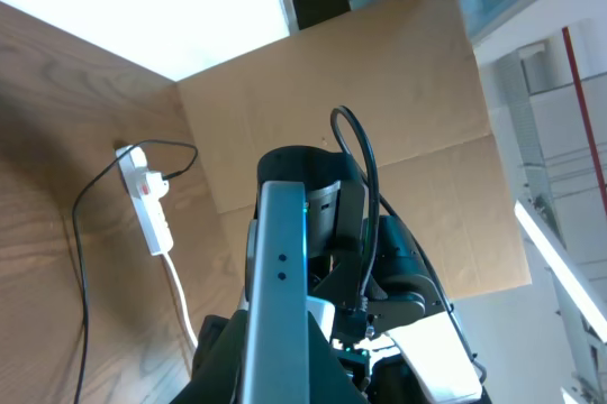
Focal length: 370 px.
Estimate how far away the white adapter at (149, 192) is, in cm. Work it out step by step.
Actual span ~ 20.2 cm
Edges: (133, 148), (170, 248)
Span in pixels = sqrt((170 - 133)**2 + (248 - 148)**2) = 107 px
Distance from the camera = focal length * actual span / span in pixels = 370 * 20.2 / 107 = 69.9 cm
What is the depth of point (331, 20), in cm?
96.0
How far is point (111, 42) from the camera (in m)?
0.717
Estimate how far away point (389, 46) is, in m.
0.934
